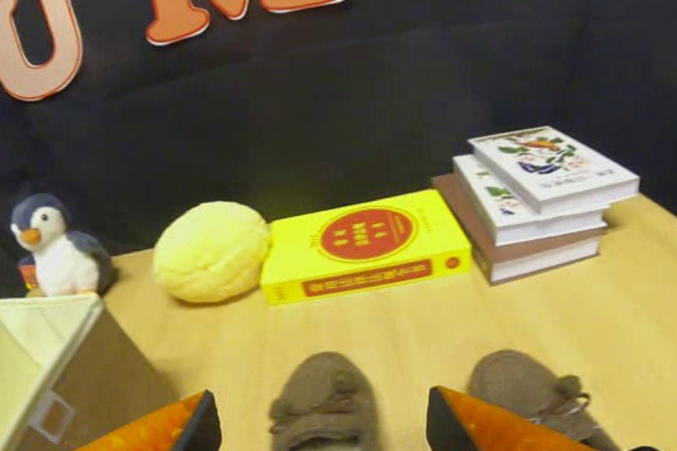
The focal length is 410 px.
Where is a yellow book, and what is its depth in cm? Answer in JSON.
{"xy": [366, 245], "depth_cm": 50.3}
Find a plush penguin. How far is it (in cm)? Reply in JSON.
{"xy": [57, 248], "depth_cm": 53.7}
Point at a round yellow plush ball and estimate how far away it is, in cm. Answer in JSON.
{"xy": [212, 250], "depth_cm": 47.7}
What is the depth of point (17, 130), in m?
0.714
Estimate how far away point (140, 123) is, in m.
0.688
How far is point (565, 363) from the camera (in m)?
0.310
